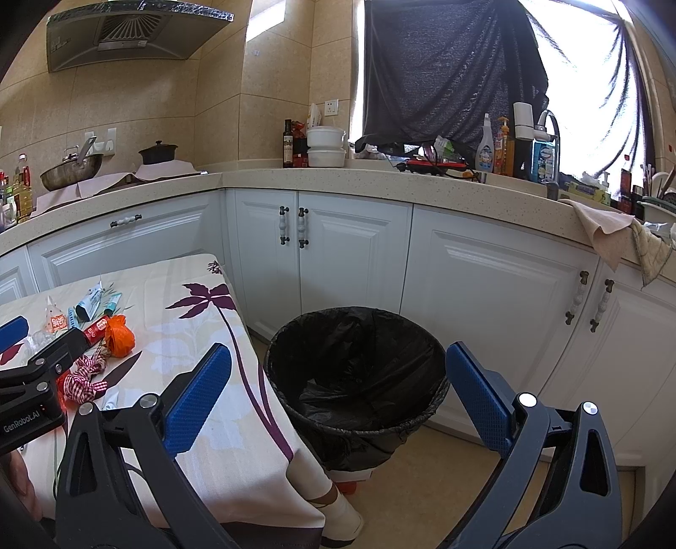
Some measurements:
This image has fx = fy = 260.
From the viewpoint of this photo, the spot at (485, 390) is 7 cm away.
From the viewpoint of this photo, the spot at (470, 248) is 49 cm away.
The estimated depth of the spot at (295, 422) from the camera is 26 cm.
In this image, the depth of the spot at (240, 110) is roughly 91 cm.
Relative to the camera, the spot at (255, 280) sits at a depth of 98 cm.
